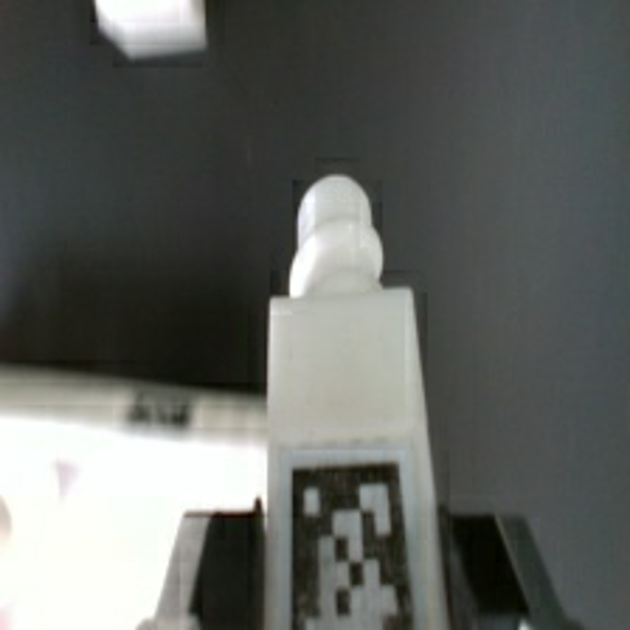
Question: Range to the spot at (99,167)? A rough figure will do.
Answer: 0.17 m.

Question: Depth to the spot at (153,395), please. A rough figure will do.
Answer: 0.17 m.

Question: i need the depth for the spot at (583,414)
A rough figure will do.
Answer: 0.20 m.

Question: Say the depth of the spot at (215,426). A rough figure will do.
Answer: 0.16 m.

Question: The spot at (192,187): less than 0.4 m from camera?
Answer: Yes.

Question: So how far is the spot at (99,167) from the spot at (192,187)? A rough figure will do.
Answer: 0.04 m.

